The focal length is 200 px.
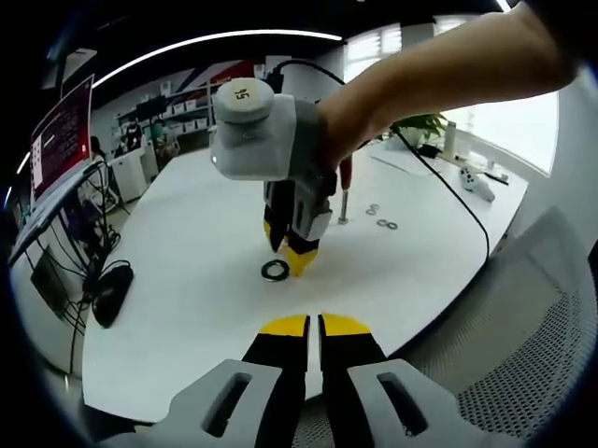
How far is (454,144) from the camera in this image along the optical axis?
0.896 m

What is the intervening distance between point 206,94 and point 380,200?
527.6 cm

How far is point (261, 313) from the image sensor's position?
0.194 meters

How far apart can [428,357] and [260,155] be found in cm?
24.0

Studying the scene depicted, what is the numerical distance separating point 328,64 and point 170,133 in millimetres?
4035

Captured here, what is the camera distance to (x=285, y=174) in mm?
139

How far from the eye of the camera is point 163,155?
9.389 ft

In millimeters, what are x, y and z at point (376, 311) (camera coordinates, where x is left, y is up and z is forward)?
(-72, -91, 194)

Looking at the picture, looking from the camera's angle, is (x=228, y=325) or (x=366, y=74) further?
(x=228, y=325)

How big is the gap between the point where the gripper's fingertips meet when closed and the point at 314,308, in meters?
0.085

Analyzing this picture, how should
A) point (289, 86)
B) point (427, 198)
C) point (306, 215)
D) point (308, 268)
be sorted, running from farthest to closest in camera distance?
point (289, 86), point (427, 198), point (308, 268), point (306, 215)

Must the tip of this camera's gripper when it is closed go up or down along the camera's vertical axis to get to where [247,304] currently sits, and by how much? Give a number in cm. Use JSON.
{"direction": "down", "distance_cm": 3.6}

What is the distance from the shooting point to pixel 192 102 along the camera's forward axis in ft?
11.486

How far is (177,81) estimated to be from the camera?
3166 millimetres

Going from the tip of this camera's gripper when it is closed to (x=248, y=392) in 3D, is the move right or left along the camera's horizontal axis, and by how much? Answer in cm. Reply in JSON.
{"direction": "left", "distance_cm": 1.7}

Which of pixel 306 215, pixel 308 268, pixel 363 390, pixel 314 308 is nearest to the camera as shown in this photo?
pixel 363 390

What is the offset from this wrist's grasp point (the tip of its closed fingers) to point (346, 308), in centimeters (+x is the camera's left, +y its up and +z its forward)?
(-4.2, -3.7, 7.5)

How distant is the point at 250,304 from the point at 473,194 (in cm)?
66.8

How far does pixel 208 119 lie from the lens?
3905mm

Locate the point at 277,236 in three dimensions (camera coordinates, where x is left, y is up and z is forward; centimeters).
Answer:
(4.1, -1.2, 25.2)

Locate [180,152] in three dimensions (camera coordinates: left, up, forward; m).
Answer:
(3.246, 1.888, 3.952)

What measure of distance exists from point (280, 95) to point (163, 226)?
369 mm

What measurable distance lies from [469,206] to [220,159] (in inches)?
21.75

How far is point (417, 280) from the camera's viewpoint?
0.223 meters

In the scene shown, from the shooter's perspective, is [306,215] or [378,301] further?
[378,301]

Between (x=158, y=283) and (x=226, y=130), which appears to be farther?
(x=158, y=283)

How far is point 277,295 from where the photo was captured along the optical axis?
21.5cm
